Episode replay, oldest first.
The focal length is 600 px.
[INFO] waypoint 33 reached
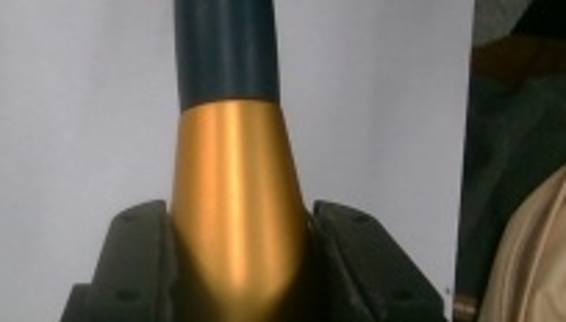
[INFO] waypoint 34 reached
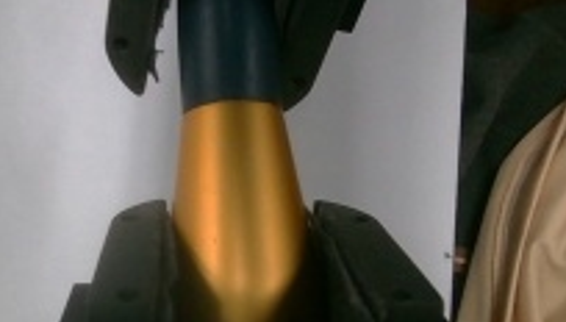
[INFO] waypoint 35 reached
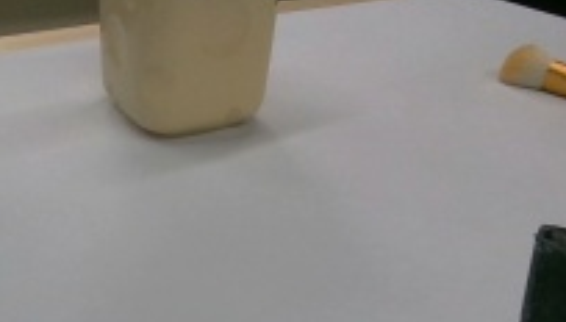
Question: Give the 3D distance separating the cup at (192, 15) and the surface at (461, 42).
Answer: About 0.329 metres

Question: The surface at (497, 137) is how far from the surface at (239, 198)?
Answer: About 0.184 metres

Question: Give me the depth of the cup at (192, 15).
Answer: About 0.302 metres

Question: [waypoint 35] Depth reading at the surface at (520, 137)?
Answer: About 0.398 metres

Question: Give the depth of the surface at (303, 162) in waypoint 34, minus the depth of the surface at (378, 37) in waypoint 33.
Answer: -0.058 metres

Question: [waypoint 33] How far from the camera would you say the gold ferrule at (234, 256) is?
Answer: About 0.078 metres

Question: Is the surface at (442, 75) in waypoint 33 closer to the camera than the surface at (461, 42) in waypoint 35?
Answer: Yes

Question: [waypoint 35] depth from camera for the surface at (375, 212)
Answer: About 0.297 metres

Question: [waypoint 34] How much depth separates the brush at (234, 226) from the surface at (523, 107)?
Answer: About 0.255 metres

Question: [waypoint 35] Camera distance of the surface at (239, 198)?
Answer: About 0.292 metres

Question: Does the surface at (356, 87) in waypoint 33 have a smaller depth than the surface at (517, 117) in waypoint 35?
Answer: Yes

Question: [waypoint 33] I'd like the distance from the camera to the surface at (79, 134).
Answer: About 0.207 metres

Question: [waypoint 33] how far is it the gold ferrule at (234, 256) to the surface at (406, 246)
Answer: About 0.162 metres

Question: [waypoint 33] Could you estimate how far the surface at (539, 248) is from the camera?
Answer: About 0.309 metres

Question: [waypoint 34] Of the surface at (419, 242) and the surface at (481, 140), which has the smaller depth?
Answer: The surface at (419, 242)

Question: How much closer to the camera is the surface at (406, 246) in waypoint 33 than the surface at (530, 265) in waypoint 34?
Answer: 0.055 metres

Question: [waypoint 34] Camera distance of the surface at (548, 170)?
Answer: About 0.304 metres

